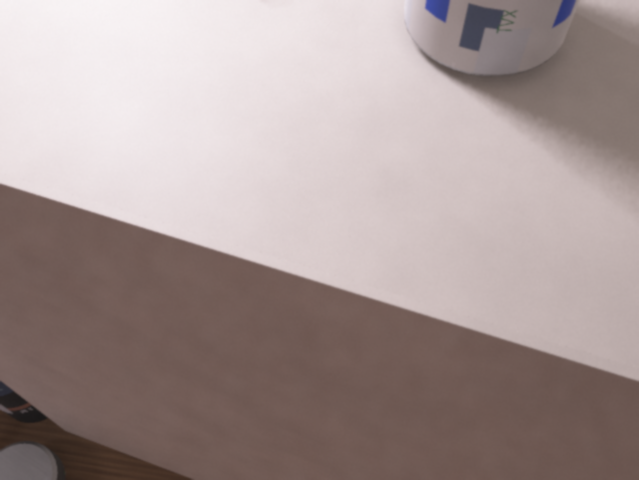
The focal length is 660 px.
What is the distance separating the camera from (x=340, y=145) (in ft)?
0.80

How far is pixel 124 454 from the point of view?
2.517 ft

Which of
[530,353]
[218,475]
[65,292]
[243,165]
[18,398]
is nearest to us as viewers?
[530,353]

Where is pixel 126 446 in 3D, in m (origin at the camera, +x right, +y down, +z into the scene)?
(-0.209, 0.223, 0.714)

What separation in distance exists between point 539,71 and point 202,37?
138mm

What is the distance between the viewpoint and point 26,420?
777 mm

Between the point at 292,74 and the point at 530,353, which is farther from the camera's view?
the point at 292,74

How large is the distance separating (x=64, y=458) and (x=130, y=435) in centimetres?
18.3

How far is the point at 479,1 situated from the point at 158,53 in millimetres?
128

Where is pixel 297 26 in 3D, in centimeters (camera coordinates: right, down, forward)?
(-0.9, -8.9, 27.6)

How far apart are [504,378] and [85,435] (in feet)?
2.12

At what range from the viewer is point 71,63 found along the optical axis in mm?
266

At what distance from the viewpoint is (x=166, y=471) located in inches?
29.80

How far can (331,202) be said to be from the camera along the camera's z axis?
0.757 feet

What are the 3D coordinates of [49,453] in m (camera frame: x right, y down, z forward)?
(-0.302, 0.238, 0.737)

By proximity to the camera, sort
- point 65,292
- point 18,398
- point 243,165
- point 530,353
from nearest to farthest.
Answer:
point 530,353 < point 243,165 < point 65,292 < point 18,398

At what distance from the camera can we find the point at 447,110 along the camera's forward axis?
0.826ft

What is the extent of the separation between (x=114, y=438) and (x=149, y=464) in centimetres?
8.7

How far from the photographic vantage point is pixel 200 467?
0.66 m

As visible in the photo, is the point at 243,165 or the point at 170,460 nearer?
the point at 243,165

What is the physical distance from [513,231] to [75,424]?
616 millimetres

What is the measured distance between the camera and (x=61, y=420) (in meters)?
0.72
